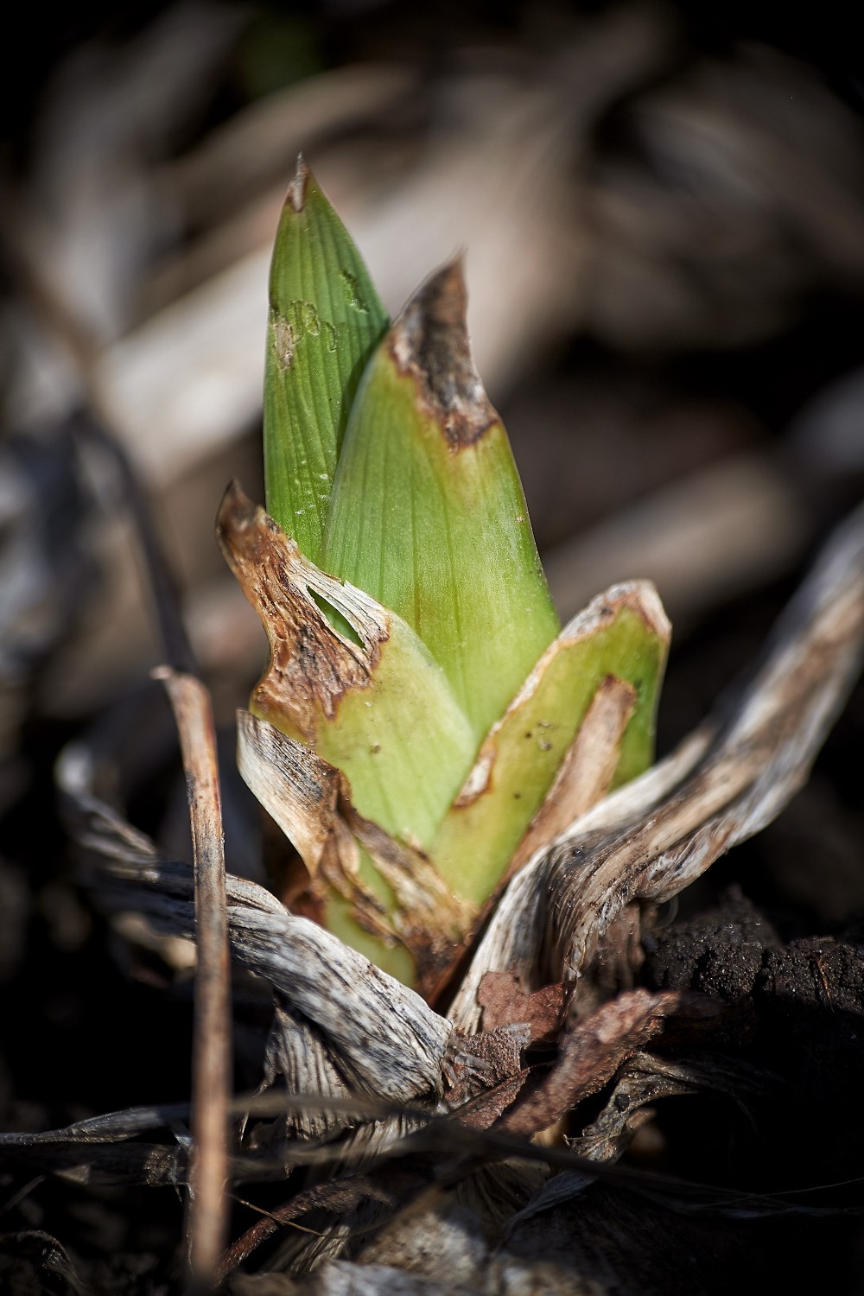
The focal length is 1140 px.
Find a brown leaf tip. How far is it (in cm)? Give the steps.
Pixel: (443, 357)
Edge pixels: (427, 280), (464, 446)
Span in pixels = √((464 - 427)² + (446 - 280)²) = 170 px
Real span ≈ 1.4 cm
Depth = focal length · real span / span in pixels = 1140 · 1.4 / 170 = 9.4 cm
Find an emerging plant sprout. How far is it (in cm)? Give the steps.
Pixel: (414, 621)
Edge pixels: (303, 168), (433, 990)
Span in pixels = √((433 - 303)² + (990 - 168)²) = 832 px
Real span ≈ 7.6 cm
Depth = focal length · real span / span in pixels = 1140 · 7.6 / 832 = 10.4 cm
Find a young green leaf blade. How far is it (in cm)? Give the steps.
Pixel: (439, 507)
Edge pixels: (401, 316), (482, 736)
Span in pixels = √((482 - 401)² + (736 - 316)²) = 428 px
Real span ≈ 3.8 cm
Depth = focal length · real span / span in pixels = 1140 · 3.8 / 428 = 10.1 cm
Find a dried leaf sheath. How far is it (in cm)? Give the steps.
Pixel: (355, 740)
Edge pixels: (235, 487), (425, 985)
Span in pixels = √((425 - 235)² + (985 - 487)²) = 533 px
Real span ≈ 4.9 cm
Depth = focal length · real span / span in pixels = 1140 · 4.9 / 533 = 10.5 cm
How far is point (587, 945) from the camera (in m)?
0.104
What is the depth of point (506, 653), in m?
0.107
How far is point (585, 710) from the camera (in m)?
0.110
